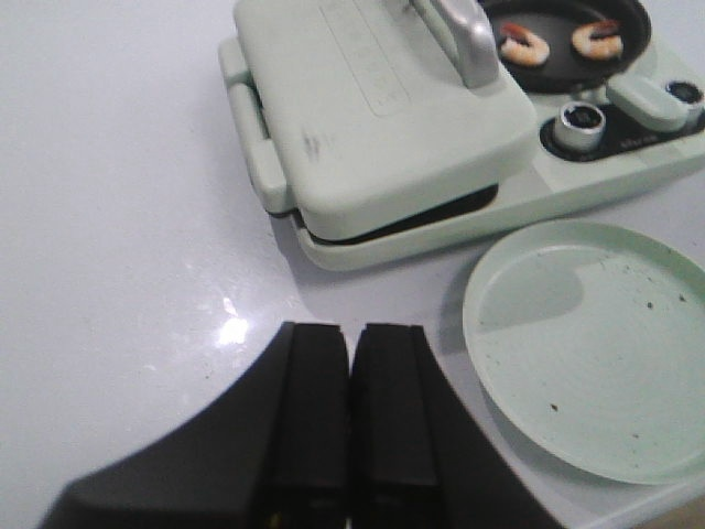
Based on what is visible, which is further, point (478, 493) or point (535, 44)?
point (535, 44)

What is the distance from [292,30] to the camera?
1.383 feet

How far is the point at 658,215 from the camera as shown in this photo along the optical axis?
0.443 meters

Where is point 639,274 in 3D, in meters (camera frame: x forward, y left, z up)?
(0.409, -0.213, -0.024)

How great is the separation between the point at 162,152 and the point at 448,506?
1.626ft

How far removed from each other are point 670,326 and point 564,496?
145 millimetres

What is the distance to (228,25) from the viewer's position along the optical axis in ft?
2.072

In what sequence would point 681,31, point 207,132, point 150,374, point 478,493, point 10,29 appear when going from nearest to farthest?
point 478,493 < point 150,374 < point 207,132 < point 681,31 < point 10,29

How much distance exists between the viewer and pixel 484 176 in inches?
13.71

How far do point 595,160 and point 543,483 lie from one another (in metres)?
0.225

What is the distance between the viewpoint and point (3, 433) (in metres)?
0.356

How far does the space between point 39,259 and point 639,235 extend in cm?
46.7

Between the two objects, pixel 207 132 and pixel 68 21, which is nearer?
pixel 207 132

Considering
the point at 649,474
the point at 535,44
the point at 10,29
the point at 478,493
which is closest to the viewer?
the point at 478,493

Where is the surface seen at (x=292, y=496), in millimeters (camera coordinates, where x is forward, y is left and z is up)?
(72, 8, -33)

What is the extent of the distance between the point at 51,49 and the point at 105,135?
0.175 meters

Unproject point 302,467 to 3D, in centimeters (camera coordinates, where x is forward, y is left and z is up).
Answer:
(7.4, 0.7, -3.0)

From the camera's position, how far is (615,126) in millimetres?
412

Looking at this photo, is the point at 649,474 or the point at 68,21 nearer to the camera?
the point at 649,474

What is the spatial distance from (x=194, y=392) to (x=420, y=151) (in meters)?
0.219

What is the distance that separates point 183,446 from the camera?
72mm

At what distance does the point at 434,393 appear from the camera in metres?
0.091

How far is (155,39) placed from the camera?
620 millimetres
